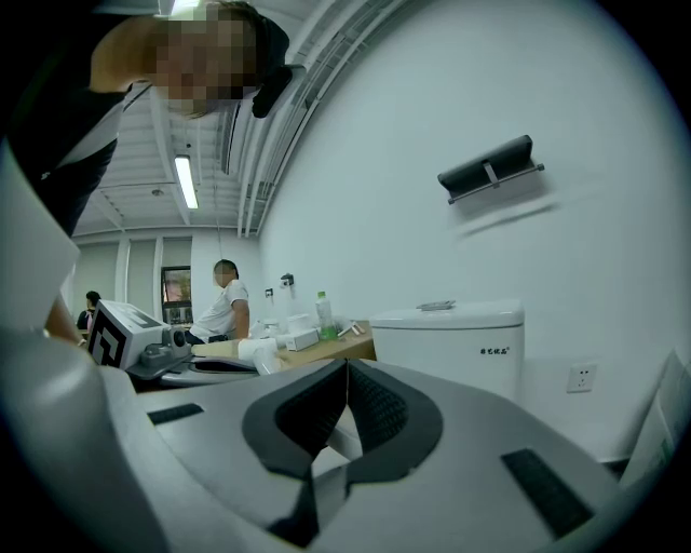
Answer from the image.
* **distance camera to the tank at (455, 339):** 25 centimeters.
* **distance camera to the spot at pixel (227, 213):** 291 centimeters.
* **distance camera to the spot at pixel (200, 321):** 101 centimeters.
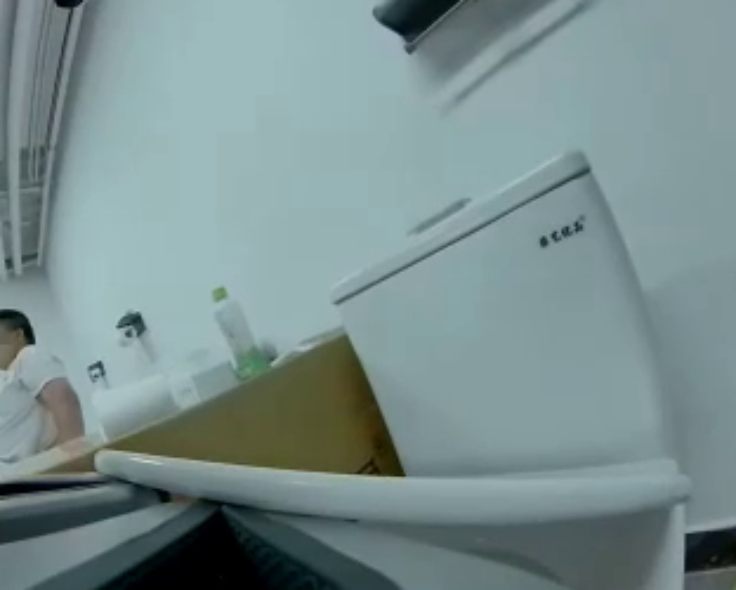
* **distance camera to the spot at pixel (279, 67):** 75 centimeters.
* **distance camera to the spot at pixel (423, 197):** 68 centimeters.
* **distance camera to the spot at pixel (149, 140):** 110 centimeters.
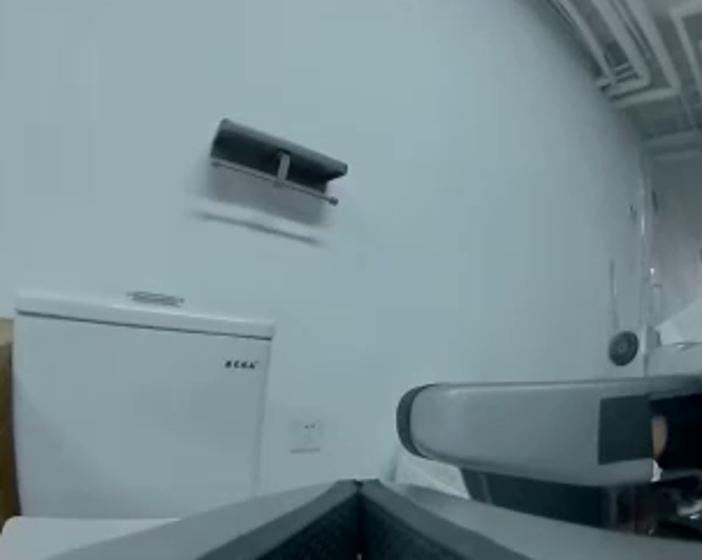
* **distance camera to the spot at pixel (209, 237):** 70 centimeters.
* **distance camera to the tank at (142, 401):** 40 centimeters.
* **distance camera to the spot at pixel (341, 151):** 86 centimeters.
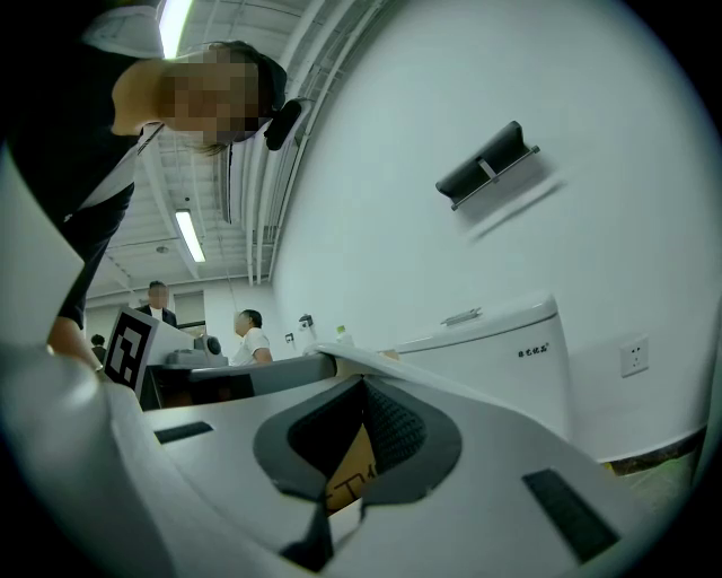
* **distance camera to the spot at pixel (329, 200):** 111 centimeters.
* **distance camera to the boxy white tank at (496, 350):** 22 centimeters.
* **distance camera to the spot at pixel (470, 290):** 47 centimeters.
